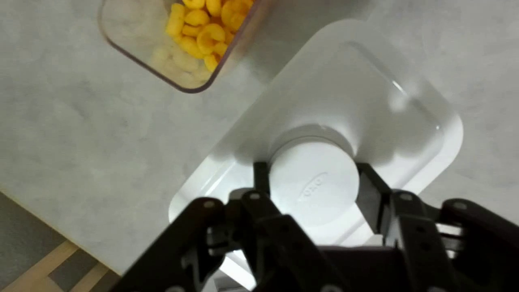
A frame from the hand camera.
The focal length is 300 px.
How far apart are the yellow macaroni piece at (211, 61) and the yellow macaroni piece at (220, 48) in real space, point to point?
about 17 millimetres
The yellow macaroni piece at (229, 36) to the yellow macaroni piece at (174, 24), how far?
about 60 millimetres
